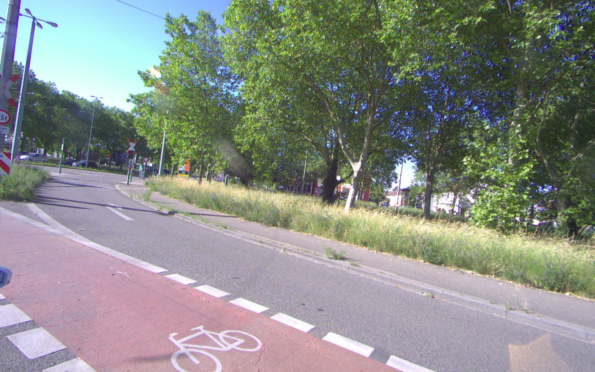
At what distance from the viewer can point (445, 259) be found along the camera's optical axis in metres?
7.98

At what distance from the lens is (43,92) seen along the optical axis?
6143 cm

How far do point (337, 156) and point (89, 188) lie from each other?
21.2 m

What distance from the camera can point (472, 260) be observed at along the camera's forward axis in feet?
25.2

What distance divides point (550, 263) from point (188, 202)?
15.3 m

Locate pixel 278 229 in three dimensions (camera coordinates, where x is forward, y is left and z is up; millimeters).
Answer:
(11147, 754, -1246)

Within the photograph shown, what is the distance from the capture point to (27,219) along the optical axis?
303 inches

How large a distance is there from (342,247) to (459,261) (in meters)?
3.10

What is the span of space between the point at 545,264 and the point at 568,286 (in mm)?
869

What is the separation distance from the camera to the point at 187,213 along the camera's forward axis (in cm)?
1229

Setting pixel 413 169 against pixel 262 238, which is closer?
pixel 262 238

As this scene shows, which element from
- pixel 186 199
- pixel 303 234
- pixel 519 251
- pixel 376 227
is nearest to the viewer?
pixel 519 251

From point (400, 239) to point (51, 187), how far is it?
62.2 feet

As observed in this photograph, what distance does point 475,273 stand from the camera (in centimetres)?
748

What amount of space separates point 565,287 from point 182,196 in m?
16.3

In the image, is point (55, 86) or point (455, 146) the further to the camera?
point (55, 86)

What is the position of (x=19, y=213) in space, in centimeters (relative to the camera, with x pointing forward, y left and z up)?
(829, 756, -51)

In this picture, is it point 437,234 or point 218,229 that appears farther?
point 218,229

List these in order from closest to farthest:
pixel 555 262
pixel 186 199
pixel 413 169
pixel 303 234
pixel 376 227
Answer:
pixel 555 262 → pixel 376 227 → pixel 303 234 → pixel 186 199 → pixel 413 169

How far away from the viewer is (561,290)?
658 centimetres

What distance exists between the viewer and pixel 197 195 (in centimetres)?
1572

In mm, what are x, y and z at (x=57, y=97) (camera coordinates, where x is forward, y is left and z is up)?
(66412, 52417, 20305)

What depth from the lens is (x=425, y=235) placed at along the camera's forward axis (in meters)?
8.74
